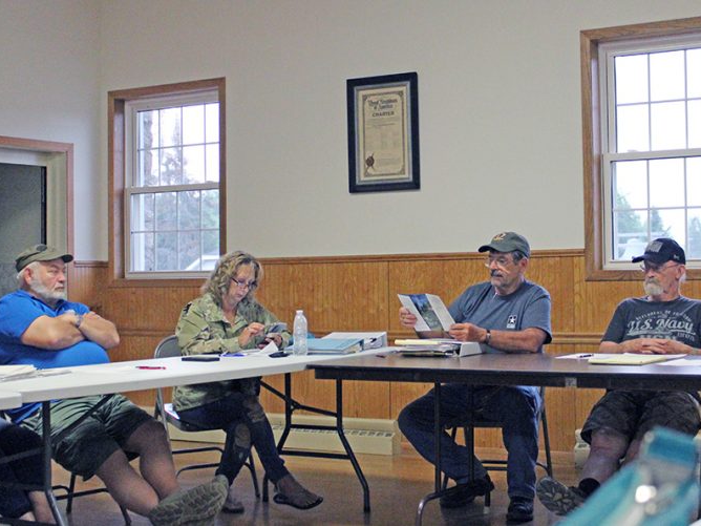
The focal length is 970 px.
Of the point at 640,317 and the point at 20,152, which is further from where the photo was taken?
the point at 20,152

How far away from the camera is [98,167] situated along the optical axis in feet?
21.0

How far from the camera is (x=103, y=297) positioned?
6.36 m

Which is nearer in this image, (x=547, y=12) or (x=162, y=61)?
(x=547, y=12)

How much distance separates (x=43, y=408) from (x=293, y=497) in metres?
1.31

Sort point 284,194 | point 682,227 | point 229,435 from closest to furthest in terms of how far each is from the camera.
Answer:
point 229,435
point 682,227
point 284,194

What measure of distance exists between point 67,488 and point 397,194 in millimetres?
2508

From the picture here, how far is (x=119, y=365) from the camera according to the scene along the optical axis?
3.43 metres

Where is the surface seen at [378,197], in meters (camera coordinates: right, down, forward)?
(0.16, -0.37, 5.51)

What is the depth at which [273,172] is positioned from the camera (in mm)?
5815

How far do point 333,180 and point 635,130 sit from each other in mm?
1716

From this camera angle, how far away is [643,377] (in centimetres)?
291

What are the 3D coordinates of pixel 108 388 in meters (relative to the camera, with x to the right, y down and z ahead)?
(-0.69, 0.36, 2.77)

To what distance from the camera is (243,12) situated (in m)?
5.94

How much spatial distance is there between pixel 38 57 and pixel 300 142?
5.77 ft

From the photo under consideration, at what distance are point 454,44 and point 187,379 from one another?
2940mm

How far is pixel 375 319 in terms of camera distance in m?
5.50

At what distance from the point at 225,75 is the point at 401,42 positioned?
1.18 metres

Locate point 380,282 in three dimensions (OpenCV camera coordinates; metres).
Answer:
(0.17, 0.11, 5.49)

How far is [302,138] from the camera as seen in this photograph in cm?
573

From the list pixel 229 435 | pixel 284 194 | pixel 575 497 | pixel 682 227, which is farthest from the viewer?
pixel 284 194

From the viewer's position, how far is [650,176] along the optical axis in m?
4.92

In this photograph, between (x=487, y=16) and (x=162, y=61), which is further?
(x=162, y=61)
